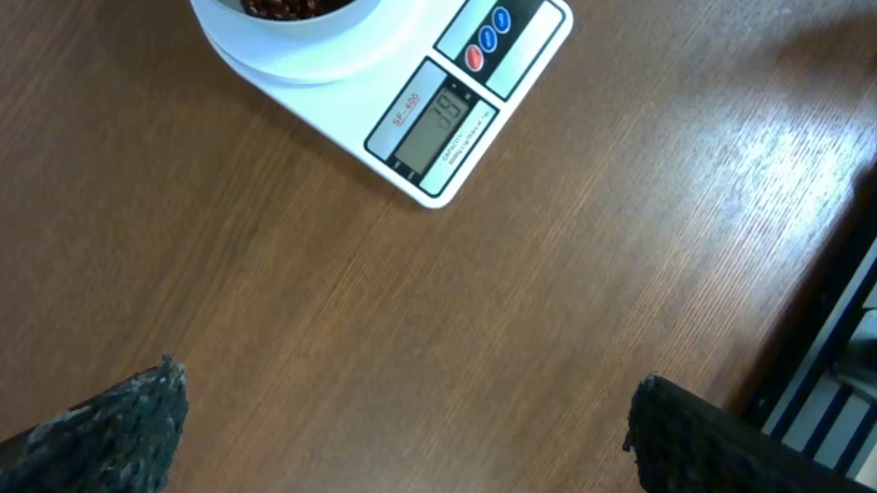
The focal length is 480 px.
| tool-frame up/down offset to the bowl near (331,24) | 0.06m up |
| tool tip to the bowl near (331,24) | 0.21m |
